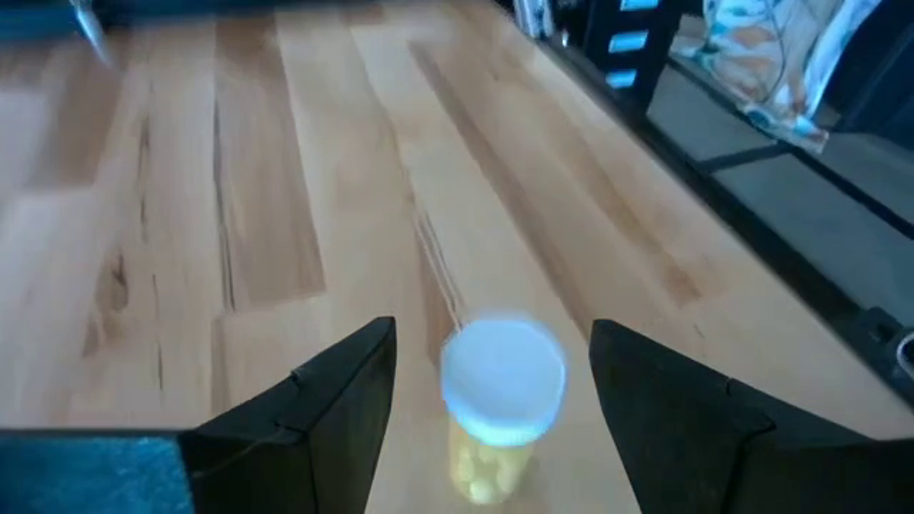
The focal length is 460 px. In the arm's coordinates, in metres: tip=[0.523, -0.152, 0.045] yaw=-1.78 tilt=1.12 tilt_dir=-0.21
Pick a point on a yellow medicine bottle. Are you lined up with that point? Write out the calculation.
Yellow medicine bottle: at (499, 393)
Where the gripper would land if lowered vertically: (502, 341)
Error right in the picture ≈ -0.003 m
Error up in the picture ≈ -0.016 m
Picture right, in the arm's axes = (cos(yaw), sin(yaw)) = (cos(-1.78), sin(-1.78)) = (-0.208, -0.978)
Picture up, in the arm's axes = (-sin(yaw), cos(yaw)) = (0.978, -0.208)
Move = error right × picture right + error up × picture up = -0.003 × (-0.208, -0.978) + (-0.016) × (0.978, -0.208) = (-0.015, 0.006) m
New position = tip + move = (0.523, -0.152) + (-0.015, 0.006) = (0.508, -0.146) m
Distance to move = √((-0.015)² + 0.006²) = 0.016 m
Lined up (within 0.02 m)? 0.016 < 0.02, so yes
